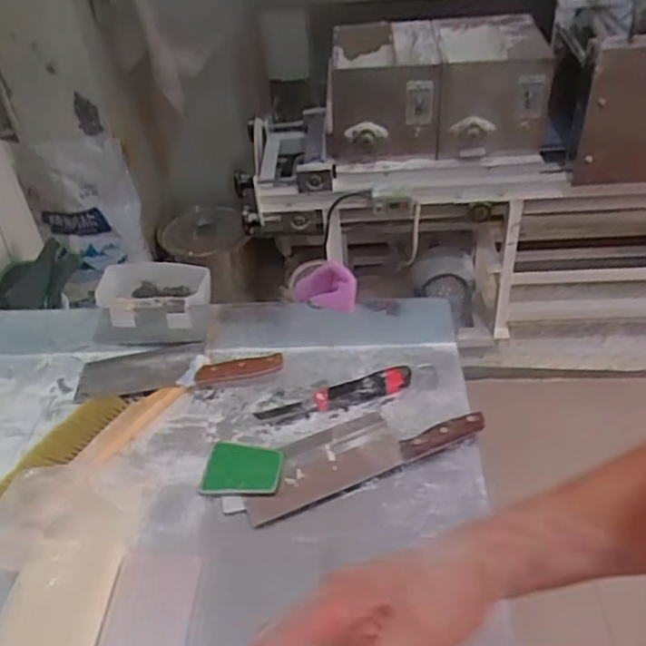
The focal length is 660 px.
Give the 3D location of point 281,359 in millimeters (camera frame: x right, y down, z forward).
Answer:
(-59, 53, 944)

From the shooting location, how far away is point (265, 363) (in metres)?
0.947

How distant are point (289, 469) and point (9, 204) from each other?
78.1 centimetres

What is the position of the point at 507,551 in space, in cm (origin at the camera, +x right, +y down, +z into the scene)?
(10.4, 12.8, 36.9)

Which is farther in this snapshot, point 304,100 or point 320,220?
point 304,100

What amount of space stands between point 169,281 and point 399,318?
36.8 cm

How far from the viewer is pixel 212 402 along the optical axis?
0.942m

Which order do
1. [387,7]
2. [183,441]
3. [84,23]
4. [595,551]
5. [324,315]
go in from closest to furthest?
[595,551] → [183,441] → [324,315] → [84,23] → [387,7]

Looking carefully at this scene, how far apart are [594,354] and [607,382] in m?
0.108

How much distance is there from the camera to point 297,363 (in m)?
0.996

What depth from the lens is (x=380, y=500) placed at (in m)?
0.813

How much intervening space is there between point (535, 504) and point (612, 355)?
2065mm

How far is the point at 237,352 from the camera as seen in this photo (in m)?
1.029

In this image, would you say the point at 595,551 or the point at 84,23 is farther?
the point at 84,23

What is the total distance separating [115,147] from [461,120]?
0.954m

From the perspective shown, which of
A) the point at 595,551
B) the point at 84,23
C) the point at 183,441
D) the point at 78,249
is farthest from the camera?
the point at 78,249

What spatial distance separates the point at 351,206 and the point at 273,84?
1.530ft

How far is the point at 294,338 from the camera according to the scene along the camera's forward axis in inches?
40.21

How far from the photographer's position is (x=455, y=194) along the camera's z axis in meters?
1.781

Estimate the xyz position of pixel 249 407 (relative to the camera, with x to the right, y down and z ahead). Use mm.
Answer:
(-105, 122, 942)

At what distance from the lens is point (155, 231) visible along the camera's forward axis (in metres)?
2.139

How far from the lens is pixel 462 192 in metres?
1.778

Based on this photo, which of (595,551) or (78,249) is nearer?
(595,551)
